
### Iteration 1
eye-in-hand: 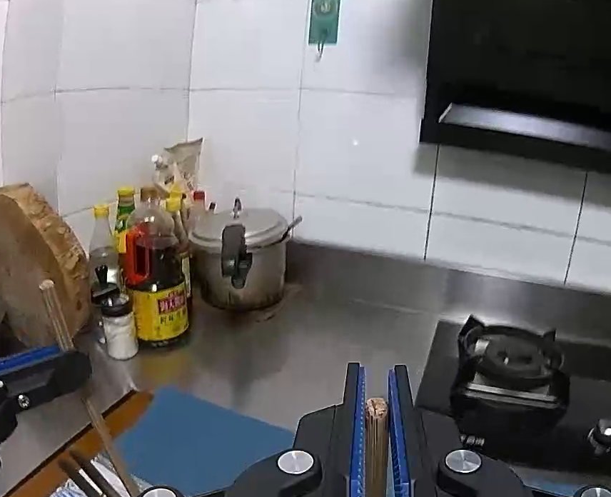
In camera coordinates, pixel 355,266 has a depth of 102 cm.
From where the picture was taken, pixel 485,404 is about 64 cm away.
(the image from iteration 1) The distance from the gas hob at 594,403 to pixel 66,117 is 113 cm.

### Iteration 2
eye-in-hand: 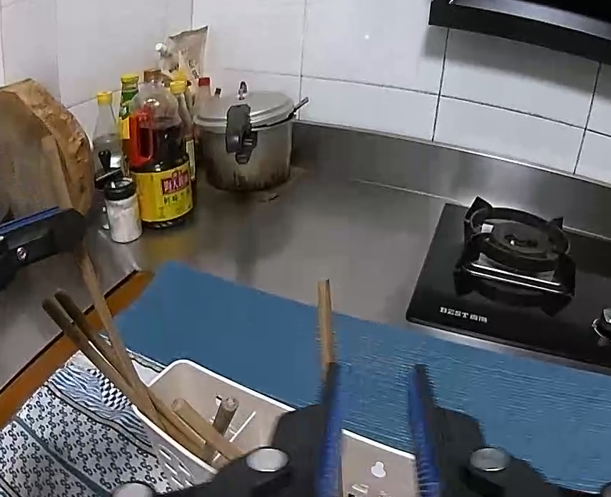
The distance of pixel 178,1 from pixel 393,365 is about 99 cm.
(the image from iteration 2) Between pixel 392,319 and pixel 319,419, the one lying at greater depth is pixel 392,319.
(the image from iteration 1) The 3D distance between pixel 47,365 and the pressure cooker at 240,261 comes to 64 cm.
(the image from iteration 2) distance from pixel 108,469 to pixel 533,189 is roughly 92 cm
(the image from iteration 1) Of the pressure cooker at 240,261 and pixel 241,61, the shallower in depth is the pressure cooker at 240,261.
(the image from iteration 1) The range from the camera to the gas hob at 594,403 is 61 cm.
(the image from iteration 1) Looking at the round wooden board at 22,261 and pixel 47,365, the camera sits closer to pixel 47,365.
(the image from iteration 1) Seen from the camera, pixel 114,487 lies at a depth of 44 cm.
